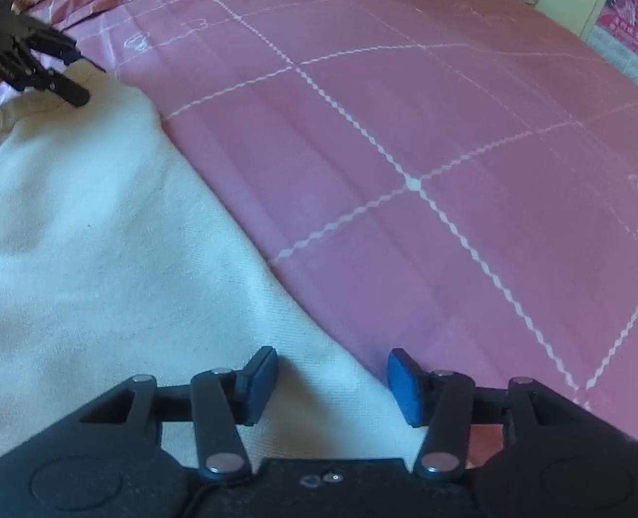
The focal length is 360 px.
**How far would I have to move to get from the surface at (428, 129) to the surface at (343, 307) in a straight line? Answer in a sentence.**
The distance of the surface at (428, 129) from the surface at (343, 307) is about 15.6 cm.

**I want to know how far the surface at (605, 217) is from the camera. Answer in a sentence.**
Relative to the camera, the surface at (605, 217) sits at a depth of 21.9 cm.

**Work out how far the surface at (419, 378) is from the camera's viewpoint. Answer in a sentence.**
Looking through the camera, the surface at (419, 378) is about 10.2 cm away.

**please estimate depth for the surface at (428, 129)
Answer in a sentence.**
The z-distance from the camera to the surface at (428, 129) is 24.7 cm.

